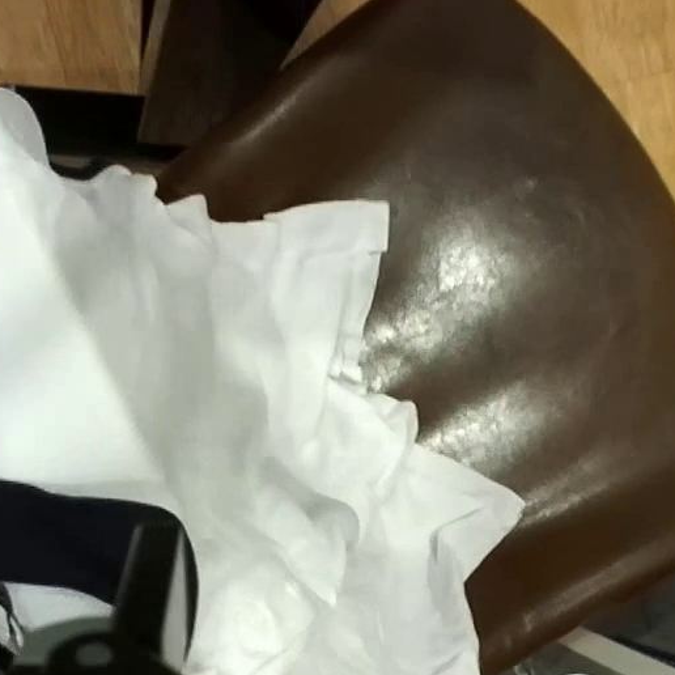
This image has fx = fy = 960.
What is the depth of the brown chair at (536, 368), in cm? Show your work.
Real size ≈ 53.8 cm
Edge pixels: (317, 42), (673, 572)
Size in pixels = sqrt((673 - 317)^2 + (572 - 42)^2) = 638 px
Distance = focal length * real size / size in pixels = 960 * 53.8 / 638 = 81.0 cm
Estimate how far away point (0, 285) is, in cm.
35.8
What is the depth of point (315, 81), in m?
0.746
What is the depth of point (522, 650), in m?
0.819
